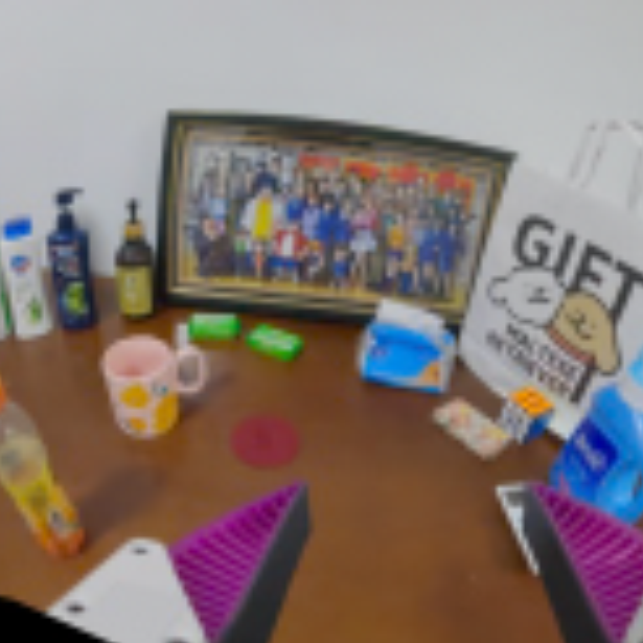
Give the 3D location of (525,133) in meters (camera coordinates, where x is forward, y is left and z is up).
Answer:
(0.746, -0.369, 0.360)

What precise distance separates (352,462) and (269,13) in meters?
0.741

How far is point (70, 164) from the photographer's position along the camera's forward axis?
31.89 inches

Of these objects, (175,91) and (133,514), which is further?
(175,91)

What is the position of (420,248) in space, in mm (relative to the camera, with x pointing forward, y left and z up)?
(793, -174, 131)

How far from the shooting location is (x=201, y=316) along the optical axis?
77.6 cm

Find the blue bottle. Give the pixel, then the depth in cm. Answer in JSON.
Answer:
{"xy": [629, 436], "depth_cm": 39.3}

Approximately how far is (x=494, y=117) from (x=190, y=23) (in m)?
0.597

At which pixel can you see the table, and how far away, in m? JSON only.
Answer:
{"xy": [358, 520], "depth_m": 0.479}

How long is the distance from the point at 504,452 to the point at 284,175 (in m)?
0.566

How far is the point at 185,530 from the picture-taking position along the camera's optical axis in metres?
0.448

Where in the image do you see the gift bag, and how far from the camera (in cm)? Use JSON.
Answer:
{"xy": [567, 290], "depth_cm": 56.1}

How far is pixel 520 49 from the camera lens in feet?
2.195

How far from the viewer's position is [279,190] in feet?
2.517

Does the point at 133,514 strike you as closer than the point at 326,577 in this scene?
No

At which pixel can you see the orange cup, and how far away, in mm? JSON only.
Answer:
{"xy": [148, 389], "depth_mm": 525}

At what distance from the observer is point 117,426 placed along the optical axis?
0.570 metres

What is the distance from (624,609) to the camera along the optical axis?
6.6 cm

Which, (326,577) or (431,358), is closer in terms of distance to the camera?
(326,577)

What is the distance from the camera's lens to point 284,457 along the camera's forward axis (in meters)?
0.558

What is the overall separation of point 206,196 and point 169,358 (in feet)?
1.127
